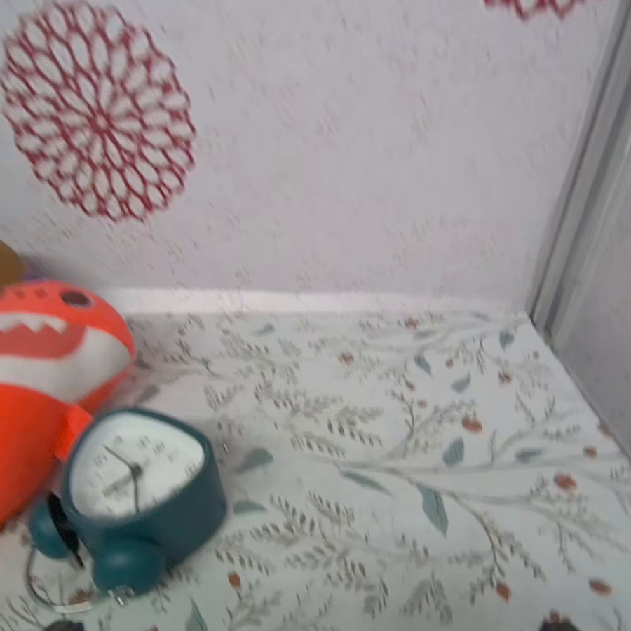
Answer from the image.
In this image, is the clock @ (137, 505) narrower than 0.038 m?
no

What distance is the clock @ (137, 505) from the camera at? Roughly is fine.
In camera coordinates, the clock @ (137, 505) has a depth of 10 in.

